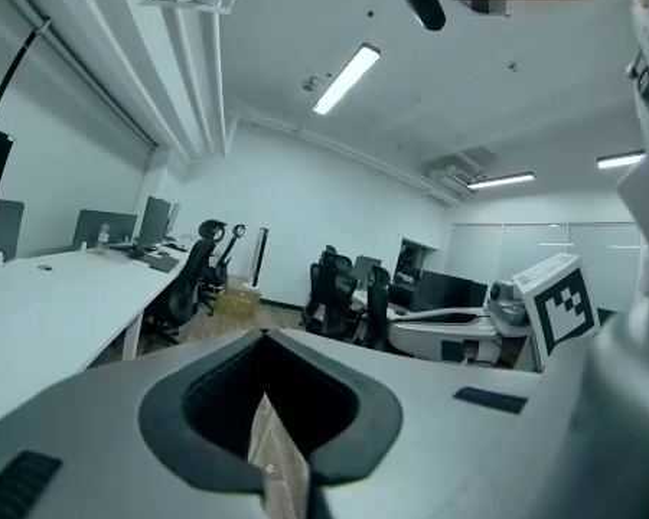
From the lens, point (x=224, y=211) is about 116in away.
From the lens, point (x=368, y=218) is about 157in away.
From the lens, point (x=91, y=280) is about 24in away.
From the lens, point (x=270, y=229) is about 130in away.
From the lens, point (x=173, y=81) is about 42in away.
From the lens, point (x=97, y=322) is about 17in away.
